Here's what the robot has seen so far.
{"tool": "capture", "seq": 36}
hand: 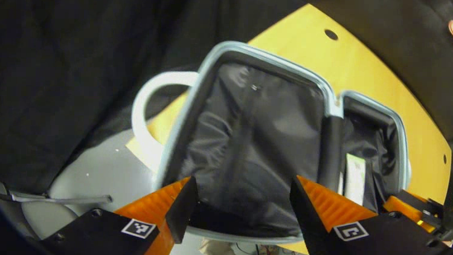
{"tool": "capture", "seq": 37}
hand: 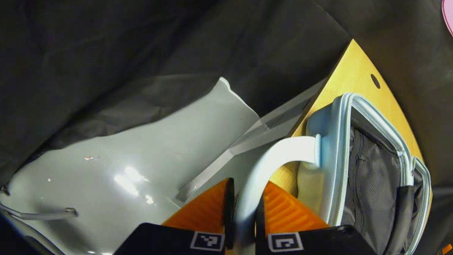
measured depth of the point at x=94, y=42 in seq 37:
28.4 cm
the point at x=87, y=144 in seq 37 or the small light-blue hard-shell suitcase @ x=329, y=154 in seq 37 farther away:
the point at x=87, y=144 in seq 37
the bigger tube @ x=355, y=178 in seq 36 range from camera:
31.2 cm
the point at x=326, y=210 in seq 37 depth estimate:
11.1 cm
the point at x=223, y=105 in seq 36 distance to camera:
27.2 cm
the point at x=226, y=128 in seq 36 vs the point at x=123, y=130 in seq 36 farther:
the point at x=123, y=130 in seq 36
